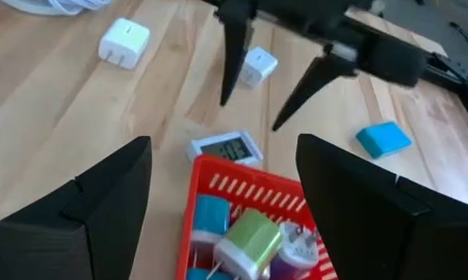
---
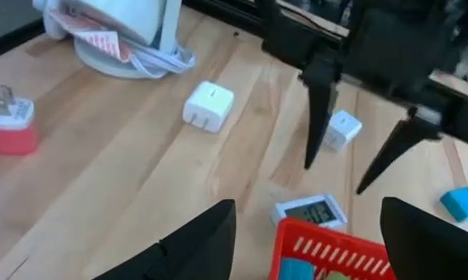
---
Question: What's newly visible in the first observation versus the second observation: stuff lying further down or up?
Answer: Down.

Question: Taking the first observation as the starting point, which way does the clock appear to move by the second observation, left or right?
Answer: Right.

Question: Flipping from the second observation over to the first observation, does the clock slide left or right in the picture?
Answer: Left.

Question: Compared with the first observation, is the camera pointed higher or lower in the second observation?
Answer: Higher.

